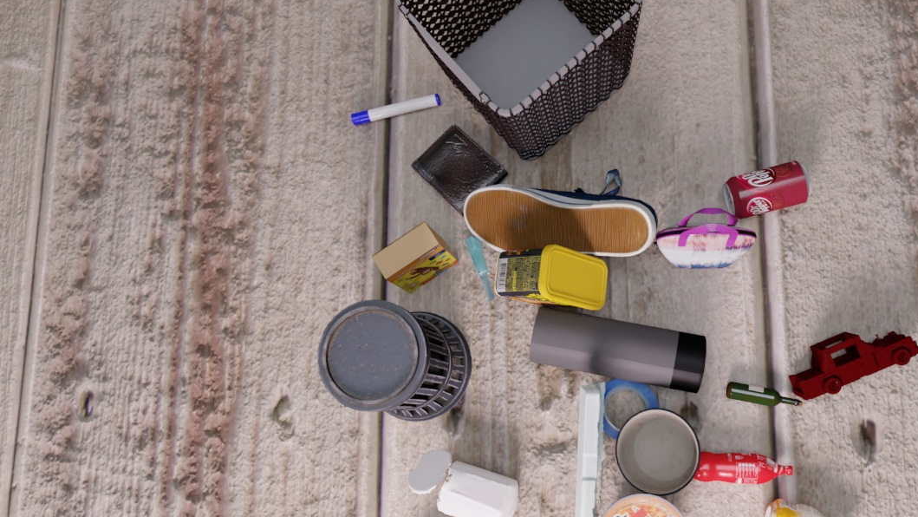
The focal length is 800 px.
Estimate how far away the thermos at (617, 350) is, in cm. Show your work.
Edges: (531, 333), (705, 365)
True size parallel to the image plane: about 25.1 cm
Size in the image = sqrt((705 - 531)^2 + (365 - 333)^2) = 177 px
Distance from the camera = focal length * true size / size in the image = 800 * 25.1 / 177 = 113.4 cm
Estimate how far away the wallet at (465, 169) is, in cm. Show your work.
Edges: (444, 131), (498, 183)
True size parallel to the image plane: about 11.6 cm
Size in the image = sqrt((498 - 444)^2 + (183 - 131)^2) = 75 px
Distance from the camera = focal length * true size / size in the image = 800 * 11.6 / 75 = 123.7 cm
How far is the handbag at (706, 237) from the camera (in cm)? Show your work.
Edges: (656, 237), (756, 237)
True size parallel to the image plane: about 13.9 cm
Size in the image = 756 - 656 = 100 px
Distance from the camera = focal length * true size / size in the image = 800 * 13.9 / 100 = 111.2 cm
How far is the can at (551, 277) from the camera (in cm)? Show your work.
Edges: (497, 268), (608, 281)
True size parallel to the image plane: about 15.7 cm
Size in the image = sqrt((608 - 497)^2 + (281 - 268)^2) = 112 px
Distance from the camera = focal length * true size / size in the image = 800 * 15.7 / 112 = 112.1 cm
